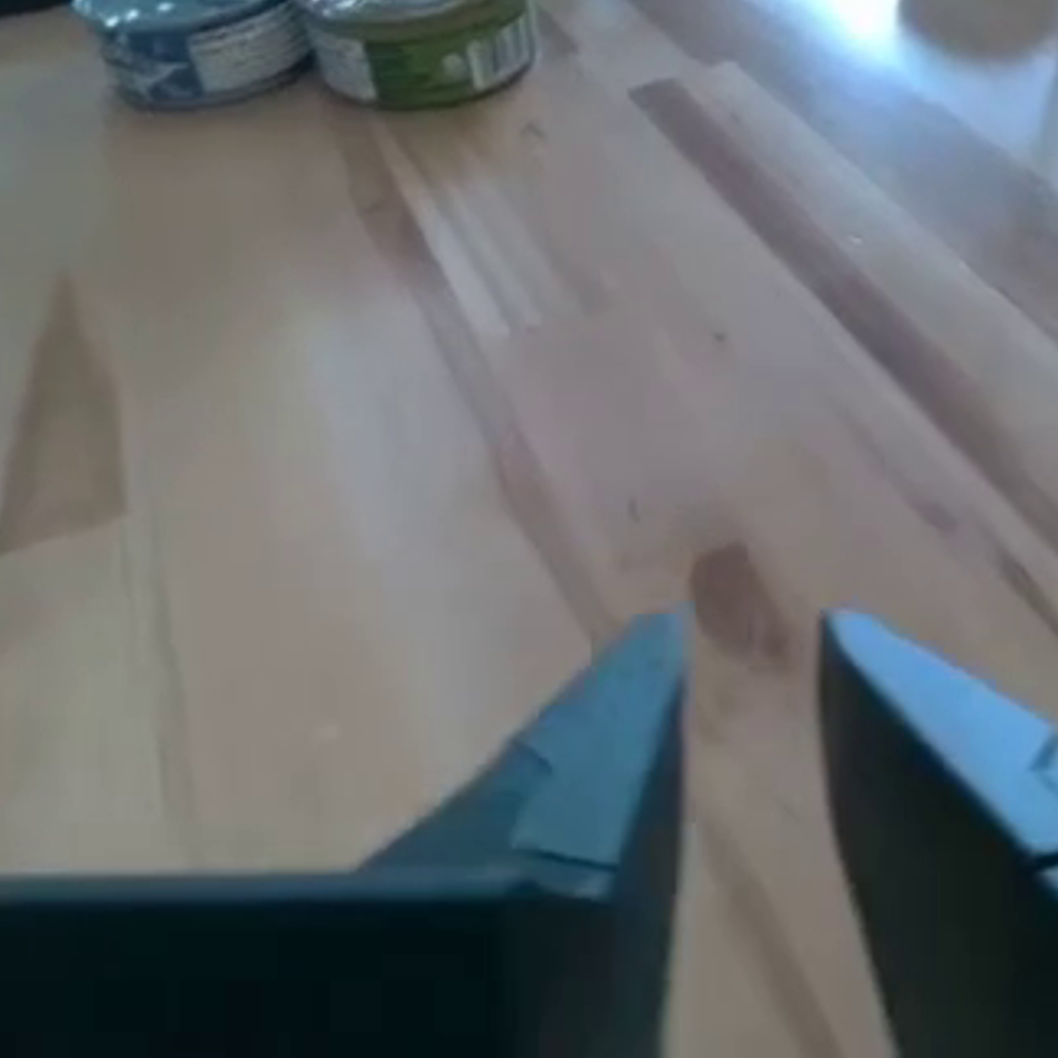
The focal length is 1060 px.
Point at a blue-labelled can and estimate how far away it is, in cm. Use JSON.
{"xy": [191, 11], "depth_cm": 37.9}
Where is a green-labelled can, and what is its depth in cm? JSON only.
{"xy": [416, 1], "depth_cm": 37.0}
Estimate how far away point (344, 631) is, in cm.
22.0
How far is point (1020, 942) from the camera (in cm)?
6.1
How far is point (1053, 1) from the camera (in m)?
0.405
